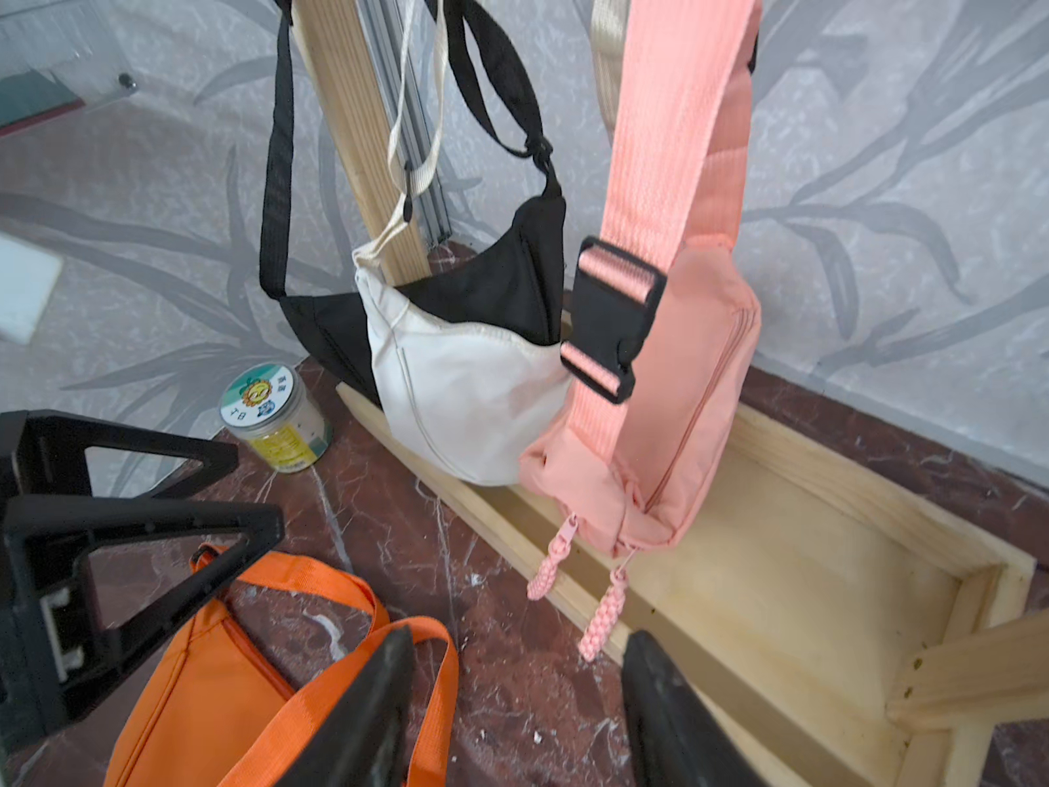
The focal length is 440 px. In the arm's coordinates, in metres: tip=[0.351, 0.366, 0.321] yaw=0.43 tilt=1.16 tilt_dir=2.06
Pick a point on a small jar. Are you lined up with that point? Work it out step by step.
Small jar: at (277, 415)
Going straight down, the gripper lands at: (570, 747)
Offset right in the image: about -0.269 m
Offset up in the image: about 0.241 m
Image right, in the arm's axes = (cos(yaw), sin(yaw)) = (cos(0.43), sin(0.43)) = (0.909, 0.417)
Image up, in the arm's axes = (-sin(yaw), cos(yaw)) = (-0.417, 0.909)
Move = offset right * image right + offset up * image up = -0.269 * (0.909, 0.417) + 0.241 * (-0.417, 0.909) = (-0.345, 0.107) m
Target = tip + move = (0.351, 0.366) + (-0.345, 0.107) = (0.006, 0.473) m
Length of the move = sqrt((-0.345)^2 + 0.107^2) = 0.361 m
Lined up (within 0.02 m)? 0.361 >= 0.02, so no
